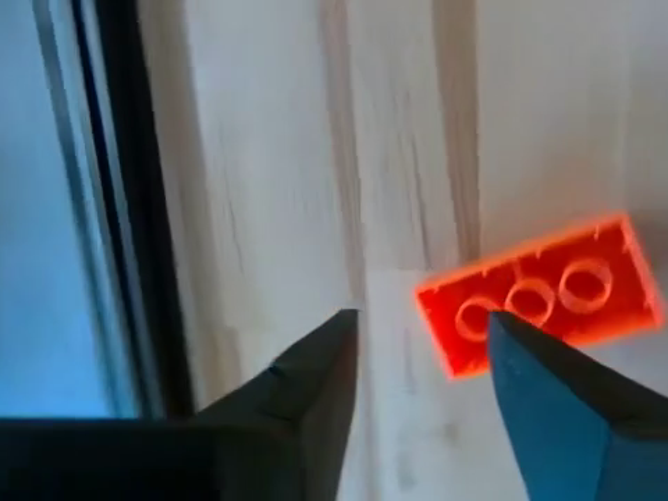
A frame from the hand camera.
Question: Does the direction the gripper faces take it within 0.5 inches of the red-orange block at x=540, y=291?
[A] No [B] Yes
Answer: A

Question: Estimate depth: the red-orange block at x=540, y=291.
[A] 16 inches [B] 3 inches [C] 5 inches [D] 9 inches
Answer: C

